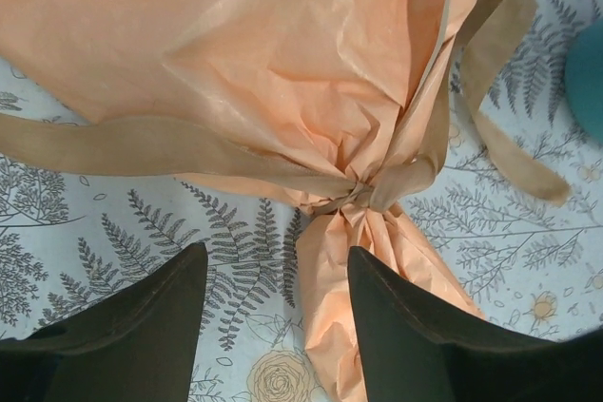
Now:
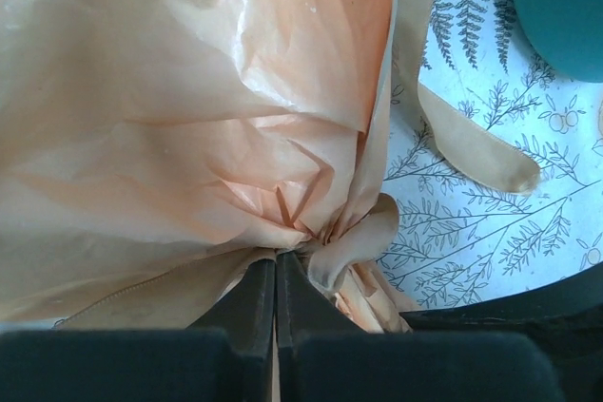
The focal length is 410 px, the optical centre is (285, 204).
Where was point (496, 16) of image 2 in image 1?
[551, 90]
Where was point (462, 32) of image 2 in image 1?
[526, 93]
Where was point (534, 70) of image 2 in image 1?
[572, 133]
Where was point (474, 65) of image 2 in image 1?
[529, 115]
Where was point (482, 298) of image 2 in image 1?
[505, 278]
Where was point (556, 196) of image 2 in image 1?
[575, 225]
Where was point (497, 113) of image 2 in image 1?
[540, 152]
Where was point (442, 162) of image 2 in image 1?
[495, 170]
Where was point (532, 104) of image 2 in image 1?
[566, 154]
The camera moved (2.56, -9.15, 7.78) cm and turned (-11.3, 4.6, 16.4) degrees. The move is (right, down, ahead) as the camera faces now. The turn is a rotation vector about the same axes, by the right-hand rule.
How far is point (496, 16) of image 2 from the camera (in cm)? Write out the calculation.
In image 1: (551, 90)
Lens distortion: small
With the camera's turn undone = (551, 90) rotated by (11.3, -4.6, -16.4) degrees = (473, -67)
Shift in y = -67 - 16 = -83 px
Pixels from centre = -67 - 204 = -271 px
Depth = (focal length * move down - pixels from centre * move ahead) / shift = (410 * (-9.15) - (-271) * 7.78) / (-83) = (-3751.5 - (-2108.38)) / (-83) = -1643.12 / (-83) = 19.8 cm
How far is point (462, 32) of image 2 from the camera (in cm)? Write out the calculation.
In image 1: (526, 93)
Lens distortion: small
With the camera's turn undone = (526, 93) rotated by (11.3, -4.6, -16.4) degrees = (449, -57)
Shift in y = -57 - 32 = -89 px
Pixels from centre = -57 - 204 = -261 px
Depth = (focal length * move down - pixels from centre * move ahead) / shift = (410 * (-9.15) - (-261) * 7.78) / (-89) = (-3751.5 - (-2030.58)) / (-89) = -1720.92 / (-89) = 19.3 cm
